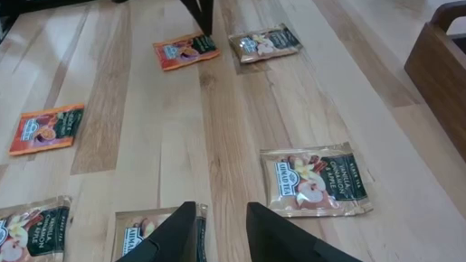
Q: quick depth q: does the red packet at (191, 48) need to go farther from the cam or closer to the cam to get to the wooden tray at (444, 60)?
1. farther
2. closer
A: 2
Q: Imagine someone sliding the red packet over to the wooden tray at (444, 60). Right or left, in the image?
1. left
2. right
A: 2
